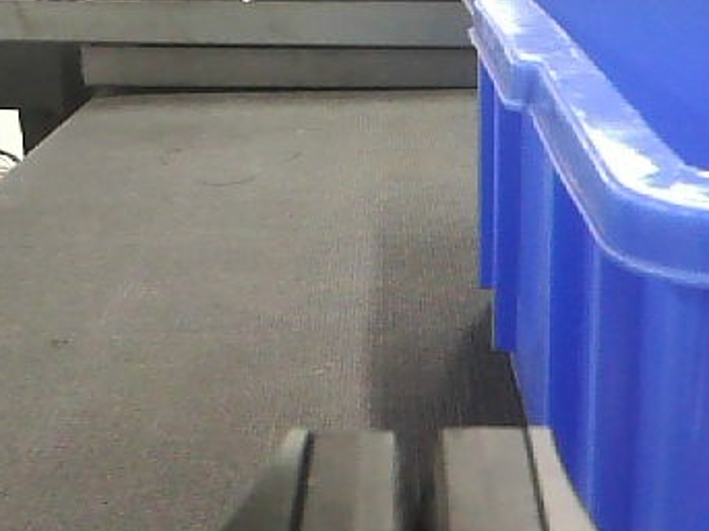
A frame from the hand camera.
Work out how far the point at (x=166, y=453) is from the camera's viewpoint. No need to be exact.
Answer: 43cm
Who's closer to the camera, the point at (x=350, y=226) or the point at (x=145, y=519)?
Answer: The point at (x=145, y=519)
The point at (x=699, y=180) is how far from the camera? No need to be exact.
Answer: 19cm
distance camera the point at (x=60, y=515)
No need to be exact.
Answer: 39cm
How far does the point at (x=350, y=226) sit from the point at (x=60, y=515)? No need to be exact.
Answer: 31cm
camera to the point at (x=201, y=412) distance pls
No need to be exact.
Answer: 45cm
